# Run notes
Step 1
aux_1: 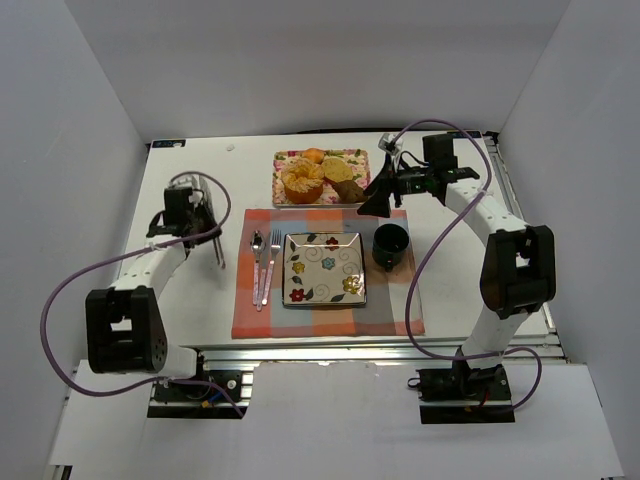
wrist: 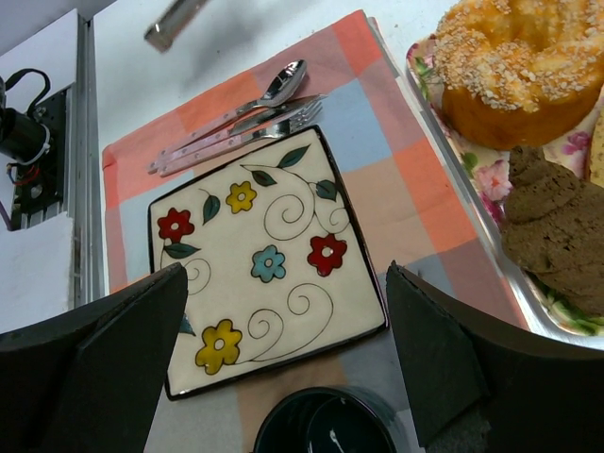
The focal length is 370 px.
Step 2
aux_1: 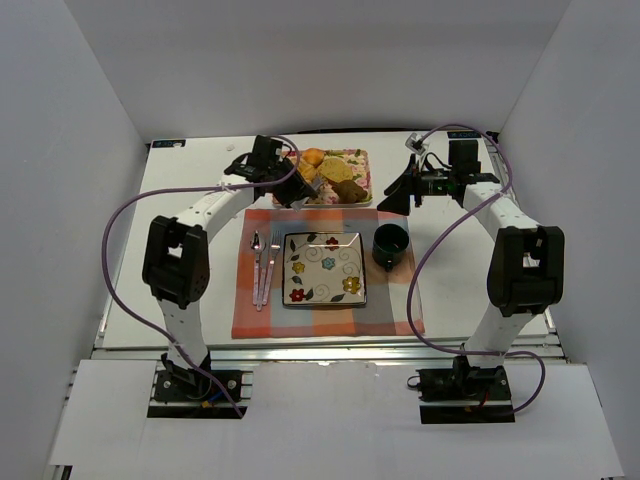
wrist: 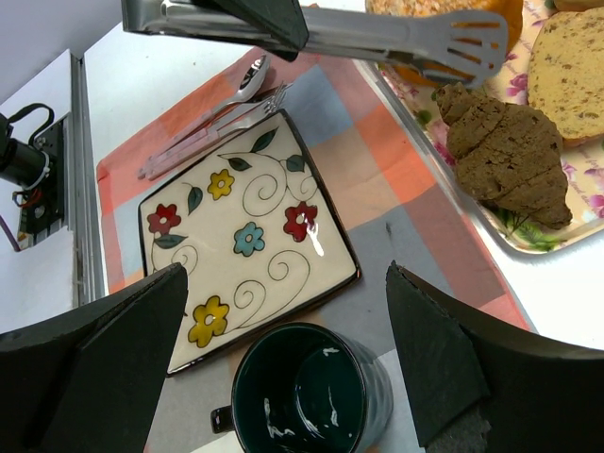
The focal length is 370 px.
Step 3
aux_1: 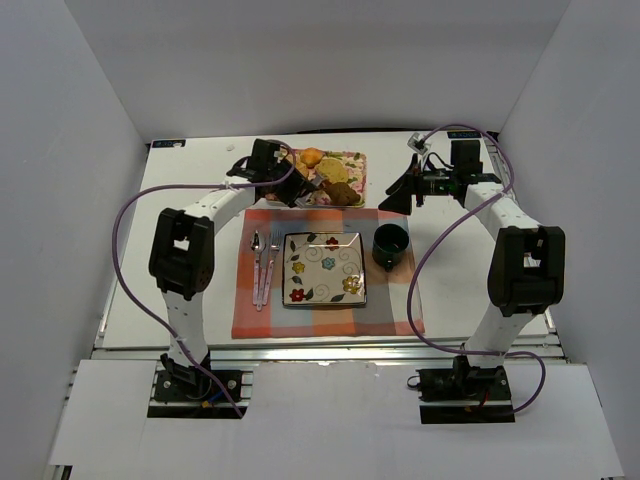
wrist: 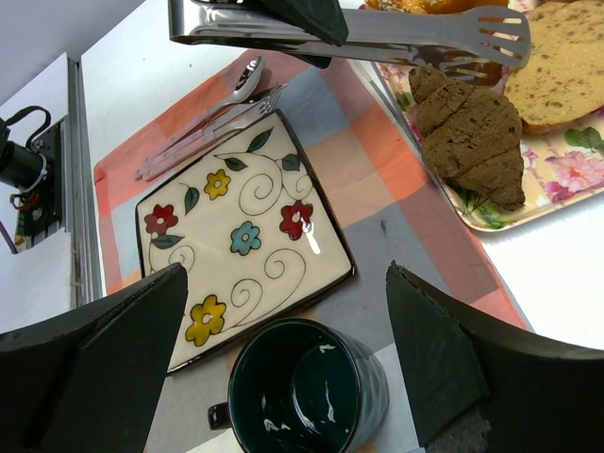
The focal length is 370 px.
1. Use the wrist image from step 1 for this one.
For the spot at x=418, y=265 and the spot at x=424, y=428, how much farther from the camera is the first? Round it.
8 in
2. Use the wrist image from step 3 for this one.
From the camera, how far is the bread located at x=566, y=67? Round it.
11 in
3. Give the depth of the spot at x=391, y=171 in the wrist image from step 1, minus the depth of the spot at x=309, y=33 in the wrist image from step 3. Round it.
4 in
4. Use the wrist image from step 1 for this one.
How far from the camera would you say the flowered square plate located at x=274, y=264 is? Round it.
13 in
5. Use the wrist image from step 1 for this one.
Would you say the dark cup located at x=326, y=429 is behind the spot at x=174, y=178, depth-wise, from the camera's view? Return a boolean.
false
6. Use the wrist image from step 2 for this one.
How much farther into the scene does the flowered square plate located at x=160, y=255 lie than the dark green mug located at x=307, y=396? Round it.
5 in
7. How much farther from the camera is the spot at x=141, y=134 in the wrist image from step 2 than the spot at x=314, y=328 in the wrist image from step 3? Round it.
11 in
